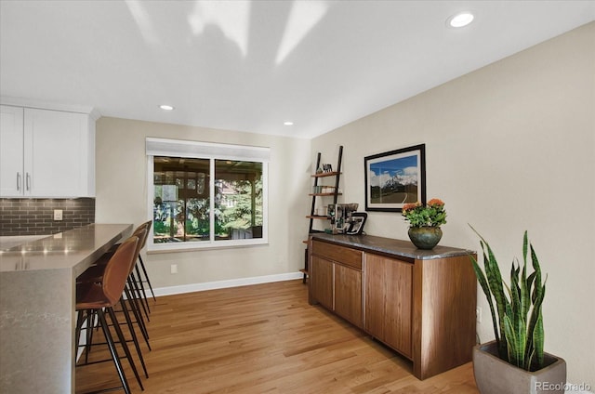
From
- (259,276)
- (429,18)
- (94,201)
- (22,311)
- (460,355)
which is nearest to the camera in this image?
(22,311)

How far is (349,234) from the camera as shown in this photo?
3564mm

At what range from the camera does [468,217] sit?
2.50 metres

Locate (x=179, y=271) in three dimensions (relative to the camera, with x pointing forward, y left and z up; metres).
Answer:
(4.08, 1.61, -1.03)

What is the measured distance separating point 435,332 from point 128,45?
2989mm

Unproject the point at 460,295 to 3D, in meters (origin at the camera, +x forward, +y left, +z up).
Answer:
(2.28, -1.25, -0.75)

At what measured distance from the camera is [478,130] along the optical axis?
2.43 meters

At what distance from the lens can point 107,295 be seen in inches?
62.7

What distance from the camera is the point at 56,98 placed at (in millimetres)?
3109

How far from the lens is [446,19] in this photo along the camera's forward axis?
178 cm

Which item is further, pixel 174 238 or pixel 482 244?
pixel 174 238

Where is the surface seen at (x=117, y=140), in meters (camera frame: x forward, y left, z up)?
(3.81, 2.31, 0.72)

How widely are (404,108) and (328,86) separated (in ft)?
2.98

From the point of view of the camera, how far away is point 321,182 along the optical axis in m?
4.75

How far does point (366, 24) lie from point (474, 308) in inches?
88.5

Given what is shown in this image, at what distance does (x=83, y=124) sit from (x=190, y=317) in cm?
252

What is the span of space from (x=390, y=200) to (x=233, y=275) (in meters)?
2.54

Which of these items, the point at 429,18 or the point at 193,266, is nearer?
the point at 429,18

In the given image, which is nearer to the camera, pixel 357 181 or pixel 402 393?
pixel 402 393

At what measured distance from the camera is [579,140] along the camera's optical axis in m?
1.86

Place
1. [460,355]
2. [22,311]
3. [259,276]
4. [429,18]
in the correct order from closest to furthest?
[22,311]
[429,18]
[460,355]
[259,276]

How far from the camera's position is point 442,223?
239 centimetres

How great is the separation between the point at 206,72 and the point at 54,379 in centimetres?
221
